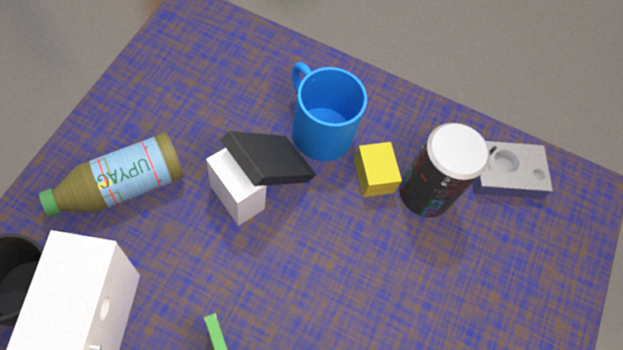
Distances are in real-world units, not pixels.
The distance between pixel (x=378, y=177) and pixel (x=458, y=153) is 4.2 inches.
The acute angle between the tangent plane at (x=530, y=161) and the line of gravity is 90 deg.
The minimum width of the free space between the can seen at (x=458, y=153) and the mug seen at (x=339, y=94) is 3.0 inches.
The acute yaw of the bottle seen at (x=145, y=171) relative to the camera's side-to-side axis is 27 deg.
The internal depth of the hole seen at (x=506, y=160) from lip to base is 0.5 inches.
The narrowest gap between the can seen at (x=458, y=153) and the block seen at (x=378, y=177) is 0.2 inches.
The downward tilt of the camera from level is 65 deg.
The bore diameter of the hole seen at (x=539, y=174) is 0.6 inches.
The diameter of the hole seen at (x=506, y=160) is 1.2 inches.
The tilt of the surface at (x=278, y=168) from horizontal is 49 deg.
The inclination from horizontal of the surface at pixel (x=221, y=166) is 0 deg.
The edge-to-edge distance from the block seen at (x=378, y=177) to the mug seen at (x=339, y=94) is 0.5 inches.
